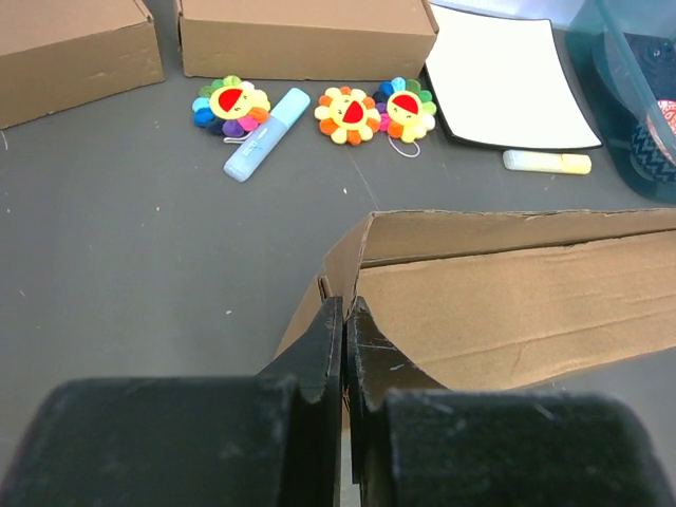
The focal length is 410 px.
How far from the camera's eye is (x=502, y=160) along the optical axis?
47.5 cm

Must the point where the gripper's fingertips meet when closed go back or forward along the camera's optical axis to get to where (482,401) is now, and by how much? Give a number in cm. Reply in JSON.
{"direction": "back", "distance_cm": 11.6}

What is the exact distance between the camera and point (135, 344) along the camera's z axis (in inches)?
11.83

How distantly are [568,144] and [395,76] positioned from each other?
222 millimetres

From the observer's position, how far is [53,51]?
1.016 ft

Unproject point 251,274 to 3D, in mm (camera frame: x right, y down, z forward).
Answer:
(-76, 17, 345)

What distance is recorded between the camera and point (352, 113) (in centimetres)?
41.5

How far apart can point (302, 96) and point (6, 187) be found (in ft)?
0.85

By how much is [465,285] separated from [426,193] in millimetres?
248

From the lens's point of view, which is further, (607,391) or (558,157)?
(558,157)

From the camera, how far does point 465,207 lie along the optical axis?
0.43 m

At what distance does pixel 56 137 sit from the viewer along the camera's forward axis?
342mm

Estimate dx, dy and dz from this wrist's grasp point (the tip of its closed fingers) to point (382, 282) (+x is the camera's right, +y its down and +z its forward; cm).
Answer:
(1.6, -0.7, 2.9)

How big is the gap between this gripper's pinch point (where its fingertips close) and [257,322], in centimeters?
19.7

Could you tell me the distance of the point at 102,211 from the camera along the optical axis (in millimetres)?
330

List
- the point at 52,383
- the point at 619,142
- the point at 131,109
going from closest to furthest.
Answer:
the point at 52,383, the point at 131,109, the point at 619,142

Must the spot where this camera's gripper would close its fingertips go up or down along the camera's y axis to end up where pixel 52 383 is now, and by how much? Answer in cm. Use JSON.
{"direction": "down", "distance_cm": 6.9}

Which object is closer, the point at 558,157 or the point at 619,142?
the point at 558,157

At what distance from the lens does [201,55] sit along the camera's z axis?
38.3 cm

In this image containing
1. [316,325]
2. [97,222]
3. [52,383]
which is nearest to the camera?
[316,325]

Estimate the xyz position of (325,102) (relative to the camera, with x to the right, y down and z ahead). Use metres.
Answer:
(-0.018, -0.153, 0.417)

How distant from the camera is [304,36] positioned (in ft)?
1.29

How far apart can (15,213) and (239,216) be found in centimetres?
16.7

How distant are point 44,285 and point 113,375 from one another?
0.277 feet

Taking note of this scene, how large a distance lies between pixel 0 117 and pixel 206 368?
25.7 cm

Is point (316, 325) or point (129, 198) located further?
point (129, 198)

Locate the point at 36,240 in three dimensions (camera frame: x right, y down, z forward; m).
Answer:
(-0.232, -0.011, 0.308)
